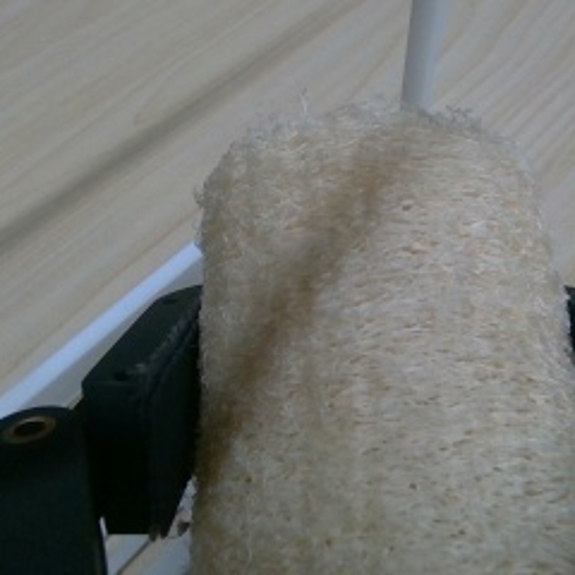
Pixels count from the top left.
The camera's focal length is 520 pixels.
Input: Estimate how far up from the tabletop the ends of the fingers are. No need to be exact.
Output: 5 cm
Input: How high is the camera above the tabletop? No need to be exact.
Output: 15 cm
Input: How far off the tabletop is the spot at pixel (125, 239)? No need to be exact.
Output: 0 cm
